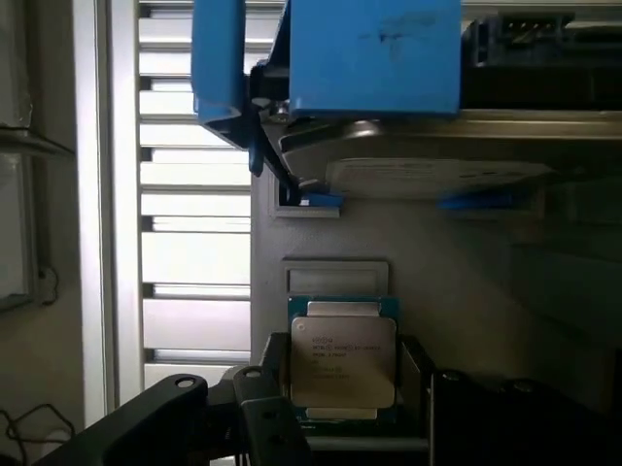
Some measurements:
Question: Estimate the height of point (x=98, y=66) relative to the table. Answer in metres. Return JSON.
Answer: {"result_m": 0.000}

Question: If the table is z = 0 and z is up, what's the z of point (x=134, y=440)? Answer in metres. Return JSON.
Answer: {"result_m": 0.142}

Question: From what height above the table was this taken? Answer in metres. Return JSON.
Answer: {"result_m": 0.216}

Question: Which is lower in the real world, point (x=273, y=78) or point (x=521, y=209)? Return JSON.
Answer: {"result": "point (x=521, y=209)"}

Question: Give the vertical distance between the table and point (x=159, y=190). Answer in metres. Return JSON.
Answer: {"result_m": 0.000}

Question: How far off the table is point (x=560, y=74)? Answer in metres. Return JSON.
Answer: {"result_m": 0.150}

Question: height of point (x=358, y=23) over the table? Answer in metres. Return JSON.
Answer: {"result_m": 0.156}

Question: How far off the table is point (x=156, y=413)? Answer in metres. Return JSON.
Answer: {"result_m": 0.135}

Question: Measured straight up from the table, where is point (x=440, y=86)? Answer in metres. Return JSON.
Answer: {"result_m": 0.157}

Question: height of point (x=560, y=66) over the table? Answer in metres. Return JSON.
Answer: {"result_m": 0.150}

